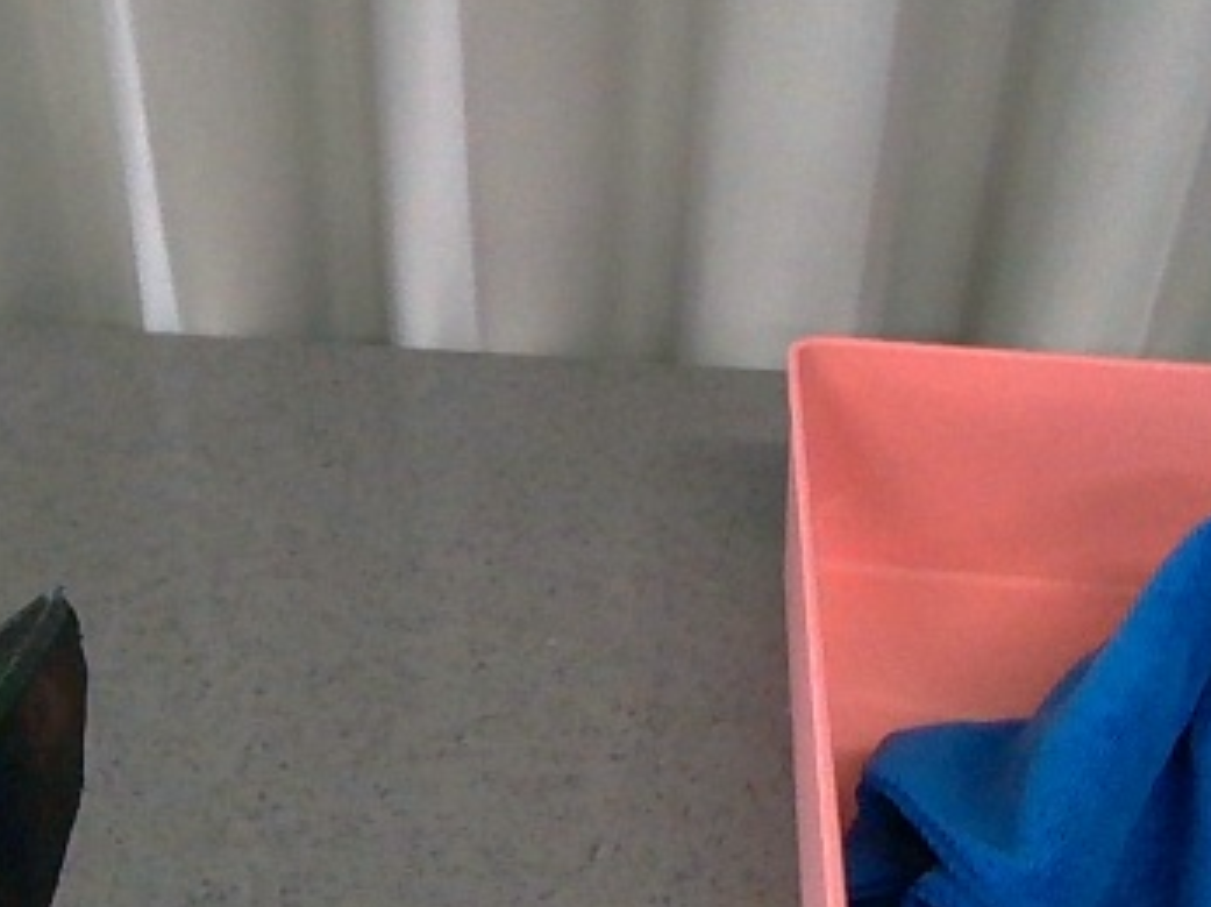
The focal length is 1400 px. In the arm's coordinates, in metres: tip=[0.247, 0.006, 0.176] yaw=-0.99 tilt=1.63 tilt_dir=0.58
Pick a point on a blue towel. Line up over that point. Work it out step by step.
Blue towel: pixel (1118, 877)
Spot straight below the gripper: below the picture
Offset right in the picture ≈ 0.159 m
Offset up in the picture ≈ 0.206 m
Picture right, in the arm's axes = (cos(yaw), sin(yaw)) = (cos(-0.99), sin(-0.99)) = (0.549, -0.836)
Picture up, in the arm's axes = (-sin(yaw), cos(yaw)) = (0.836, 0.549)
Move = offset right × picture right + offset up × picture up = 0.159 × (0.549, -0.836) + 0.206 × (0.836, 0.549) = (0.260, -0.020) m
Target = tip + move = (0.247, 0.006) + (0.260, -0.020) = (0.507, -0.014) m
Length of the move = √(0.260² + (-0.020)²) = 0.261 m
Lined up before moving (within 0.02 m)? 0.261 ≥ 0.02, so no
